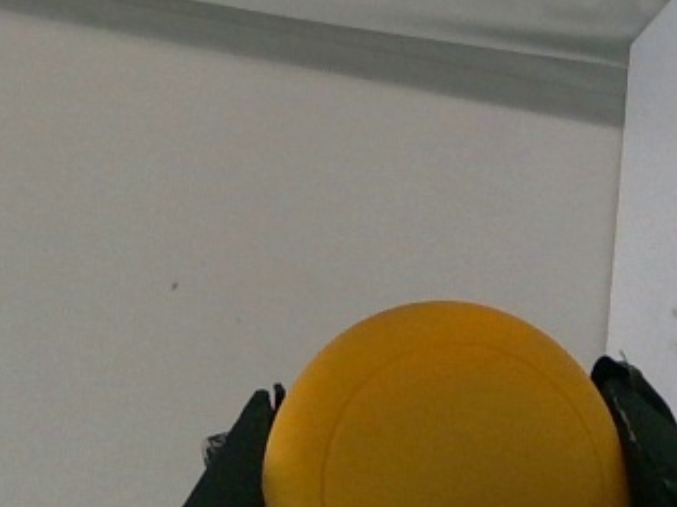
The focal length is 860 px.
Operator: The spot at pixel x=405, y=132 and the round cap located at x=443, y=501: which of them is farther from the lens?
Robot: spot at pixel x=405, y=132
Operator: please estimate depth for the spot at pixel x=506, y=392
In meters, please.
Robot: 0.084
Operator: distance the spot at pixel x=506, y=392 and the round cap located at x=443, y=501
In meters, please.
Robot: 0.012
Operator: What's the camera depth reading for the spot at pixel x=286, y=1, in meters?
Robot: 0.838
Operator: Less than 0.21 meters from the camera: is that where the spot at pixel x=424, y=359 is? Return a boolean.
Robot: true
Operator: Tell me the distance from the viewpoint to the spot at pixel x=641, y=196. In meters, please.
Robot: 0.778
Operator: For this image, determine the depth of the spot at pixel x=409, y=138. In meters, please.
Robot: 0.851
